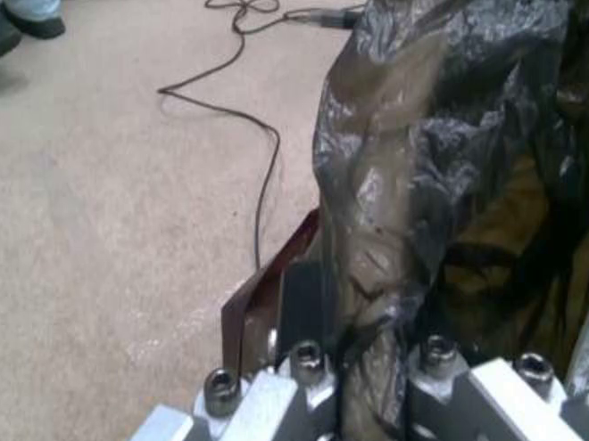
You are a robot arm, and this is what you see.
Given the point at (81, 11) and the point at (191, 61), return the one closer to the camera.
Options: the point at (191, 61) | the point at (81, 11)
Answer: the point at (191, 61)
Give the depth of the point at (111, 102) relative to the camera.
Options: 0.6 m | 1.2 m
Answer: 1.2 m
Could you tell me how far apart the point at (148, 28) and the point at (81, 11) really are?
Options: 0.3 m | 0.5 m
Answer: 0.3 m
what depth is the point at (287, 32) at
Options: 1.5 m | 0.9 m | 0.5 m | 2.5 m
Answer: 1.5 m
